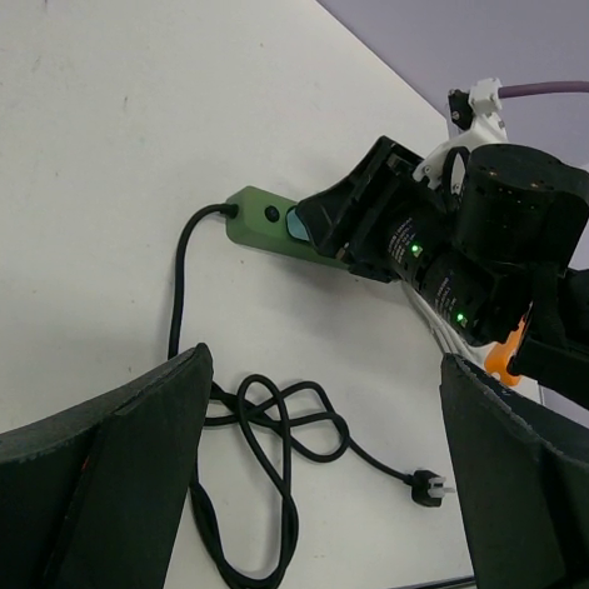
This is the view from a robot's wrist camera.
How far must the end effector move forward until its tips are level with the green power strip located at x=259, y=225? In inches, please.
9.8
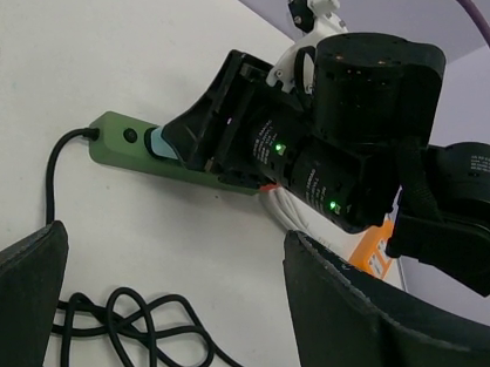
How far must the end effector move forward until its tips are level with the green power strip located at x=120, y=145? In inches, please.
9.2
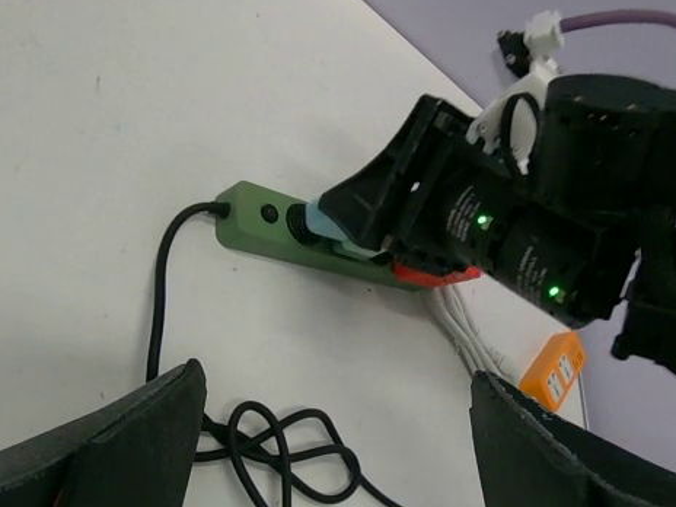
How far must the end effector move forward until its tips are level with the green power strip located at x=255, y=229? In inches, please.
9.6
